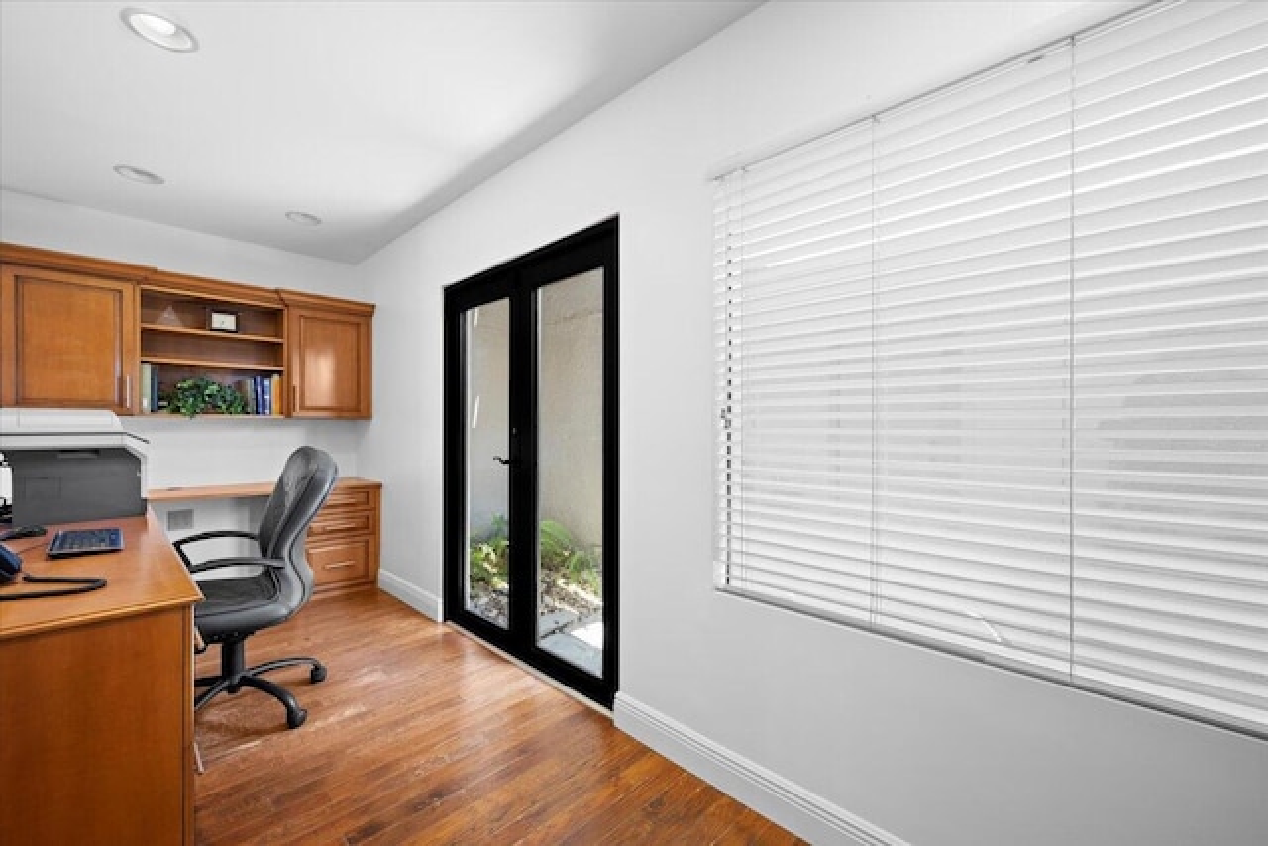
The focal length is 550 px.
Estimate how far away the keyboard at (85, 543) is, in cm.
185.5
